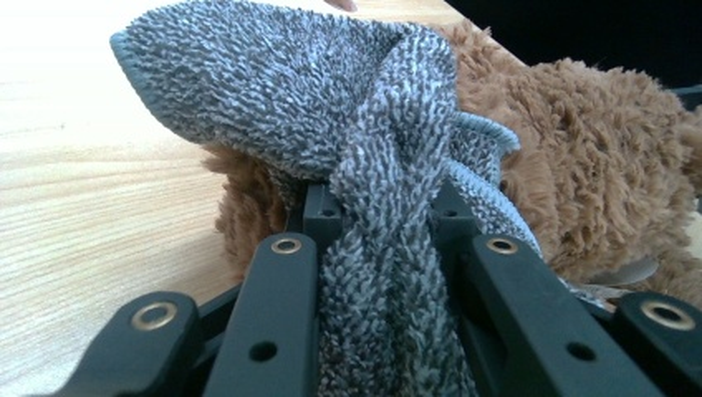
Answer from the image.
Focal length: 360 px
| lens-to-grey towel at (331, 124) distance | 3.5 in. |
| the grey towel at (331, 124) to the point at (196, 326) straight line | 2.1 in. |
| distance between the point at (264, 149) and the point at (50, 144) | 6.3 in. |
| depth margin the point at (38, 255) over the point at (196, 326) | 3.4 in. |
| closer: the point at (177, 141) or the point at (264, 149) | The point at (264, 149). |
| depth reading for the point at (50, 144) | 7.1 in. |
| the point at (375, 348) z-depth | 3.0 in. |
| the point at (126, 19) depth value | 10.5 in. |
